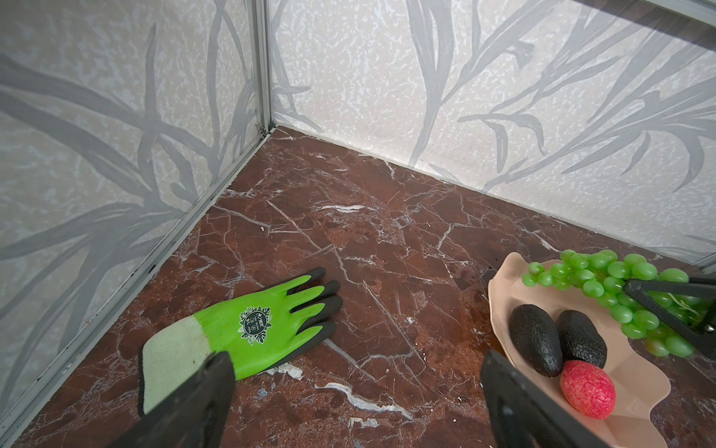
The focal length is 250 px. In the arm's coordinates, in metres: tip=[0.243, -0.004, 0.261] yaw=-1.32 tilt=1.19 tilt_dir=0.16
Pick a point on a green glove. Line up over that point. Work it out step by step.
Green glove: pixel (267, 325)
Going straight down, the gripper lands at: (304, 428)
Gap right in the picture ≈ -0.061 m
Gap up in the picture ≈ 0.098 m
Picture right, in the arm's axes = (cos(yaw), sin(yaw)) = (cos(-1.32), sin(-1.32)) = (0.248, -0.969)
Picture up, in the arm's axes = (-sin(yaw), cos(yaw)) = (0.969, 0.248)
Move = gap right × picture right + gap up × picture up = -0.061 × (0.248, -0.969) + 0.098 × (0.969, 0.248) = (0.080, 0.083) m
New position = tip + move = (0.243, -0.004) + (0.080, 0.083) = (0.323, 0.079) m
Distance to move = √(0.080² + 0.083²) = 0.115 m
Already lined up (within 0.02 m)? 0.115 ≥ 0.02, so no
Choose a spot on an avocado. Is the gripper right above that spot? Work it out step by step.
Avocado: pixel (533, 329)
Going straight down, the gripper lands at: (304, 428)
Gap right in the picture ≈ 0.313 m
Gap up in the picture ≈ 0.106 m
Picture right, in the arm's axes = (cos(yaw), sin(yaw)) = (cos(-1.32), sin(-1.32)) = (0.248, -0.969)
Picture up, in the arm's axes = (-sin(yaw), cos(yaw)) = (0.969, 0.248)
Move = gap right × picture right + gap up × picture up = 0.313 × (0.248, -0.969) + 0.106 × (0.969, 0.248) = (0.180, -0.277) m
New position = tip + move = (0.243, -0.004) + (0.180, -0.277) = (0.423, -0.281) m
Distance to move = √(0.180² + (-0.277)²) = 0.330 m
Lined up (within 0.02 m)? 0.330 ≥ 0.02, so no
